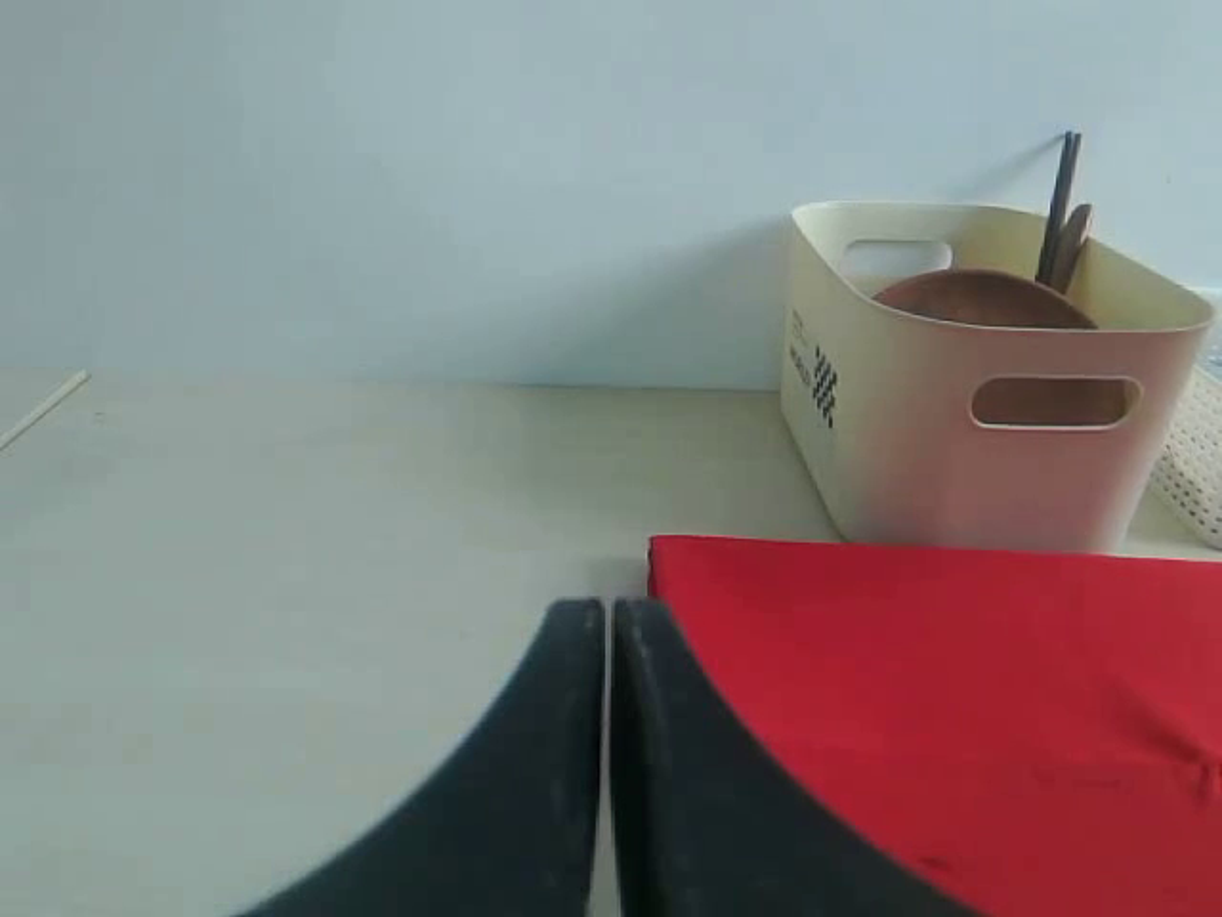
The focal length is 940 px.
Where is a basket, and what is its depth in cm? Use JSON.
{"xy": [881, 383], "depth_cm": 46.6}
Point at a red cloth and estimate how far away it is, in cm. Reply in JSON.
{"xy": [1003, 715], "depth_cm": 38.8}
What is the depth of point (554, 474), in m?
0.584
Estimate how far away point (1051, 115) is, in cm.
61.5
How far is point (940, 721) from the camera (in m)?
0.388
